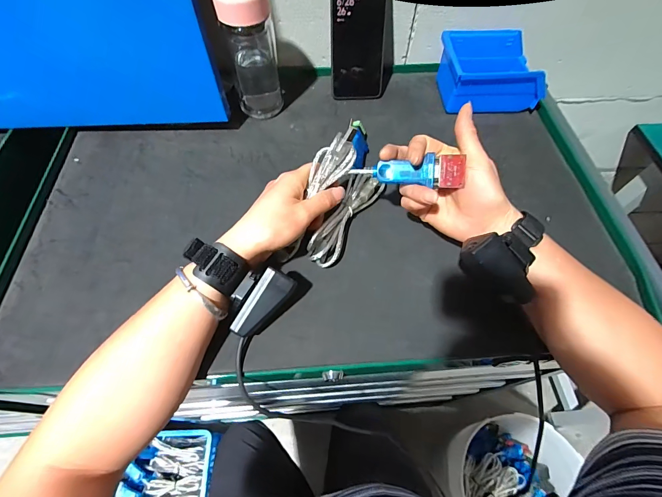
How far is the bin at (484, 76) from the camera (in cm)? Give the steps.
Edges: (436, 77), (546, 77)
Actual size ≈ 16.6 cm
Size in pixels = 546 − 436 = 110 px
Focal length ≈ 330 px
Distance from the camera = focal length × actual size ÷ size in pixels = 330 × 16.6 ÷ 110 = 49.8 cm
